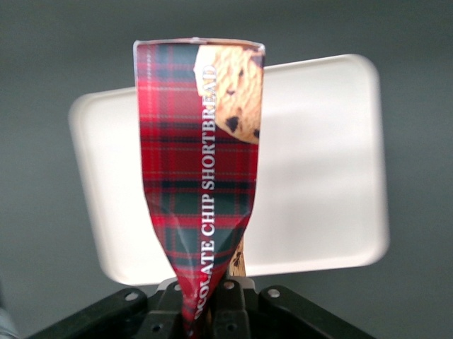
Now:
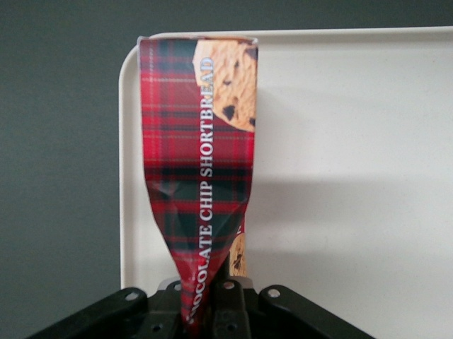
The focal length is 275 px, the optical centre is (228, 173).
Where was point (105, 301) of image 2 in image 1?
on the gripper
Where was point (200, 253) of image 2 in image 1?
moved
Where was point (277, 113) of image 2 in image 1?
hidden
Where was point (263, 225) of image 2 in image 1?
hidden
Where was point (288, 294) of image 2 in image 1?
on the gripper
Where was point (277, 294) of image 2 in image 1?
on the gripper
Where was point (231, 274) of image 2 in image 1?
on the gripper
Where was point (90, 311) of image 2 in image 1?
on the gripper
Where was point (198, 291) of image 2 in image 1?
on the gripper
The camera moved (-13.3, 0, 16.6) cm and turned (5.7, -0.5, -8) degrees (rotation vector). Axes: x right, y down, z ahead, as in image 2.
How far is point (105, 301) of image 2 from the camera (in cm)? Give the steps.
In image 1: it moves with the camera, so can't triangulate
Depth by eye: about 10.6 cm
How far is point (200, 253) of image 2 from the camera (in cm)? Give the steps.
In image 1: it moved, so can't triangulate
Depth by eye: about 9.1 cm
